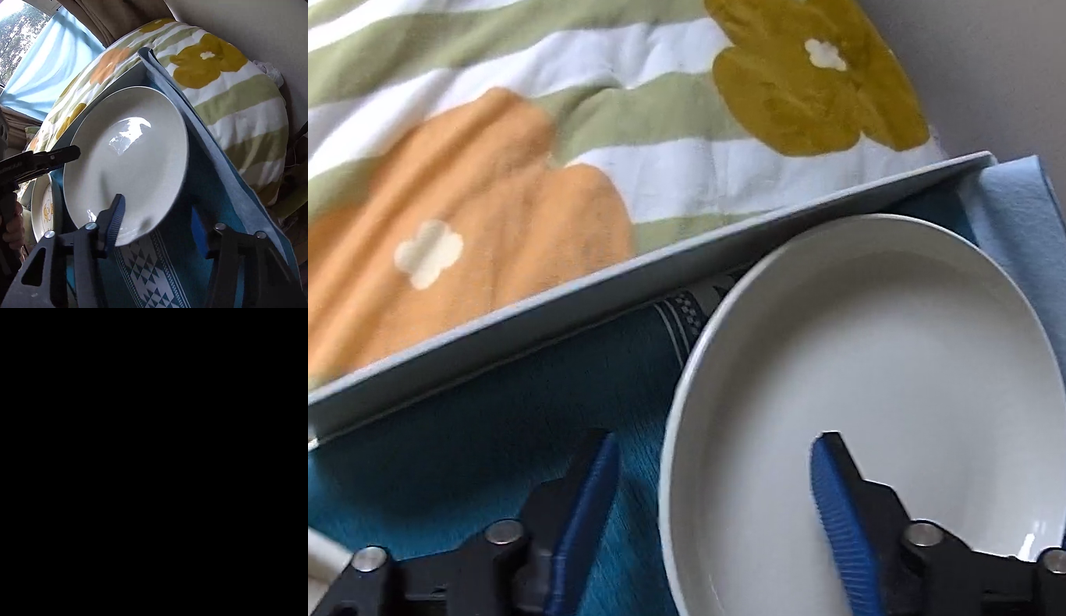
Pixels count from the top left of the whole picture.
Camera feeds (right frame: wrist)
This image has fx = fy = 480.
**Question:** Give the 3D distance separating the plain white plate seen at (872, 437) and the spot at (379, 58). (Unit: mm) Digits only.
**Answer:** 457

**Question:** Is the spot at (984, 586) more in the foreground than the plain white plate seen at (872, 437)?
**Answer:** yep

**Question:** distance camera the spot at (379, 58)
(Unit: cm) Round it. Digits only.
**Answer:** 31

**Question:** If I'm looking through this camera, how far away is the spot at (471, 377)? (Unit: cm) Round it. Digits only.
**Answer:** 13

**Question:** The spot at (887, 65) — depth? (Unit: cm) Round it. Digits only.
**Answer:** 47

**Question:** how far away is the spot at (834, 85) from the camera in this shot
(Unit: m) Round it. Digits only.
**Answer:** 0.46

